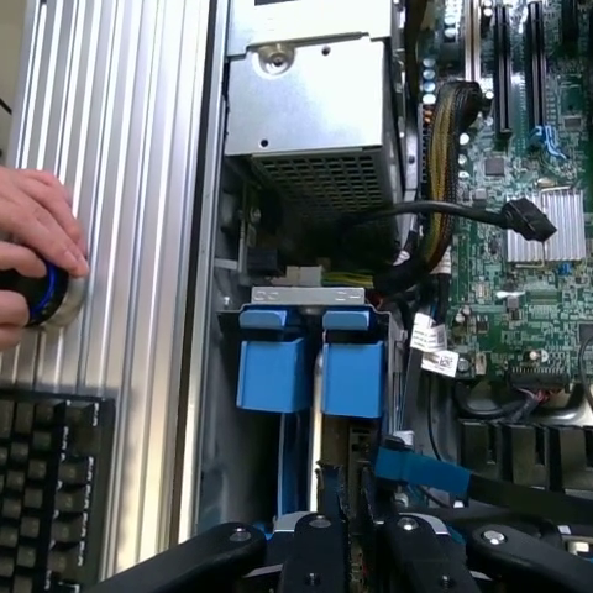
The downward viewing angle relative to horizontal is 72 deg.
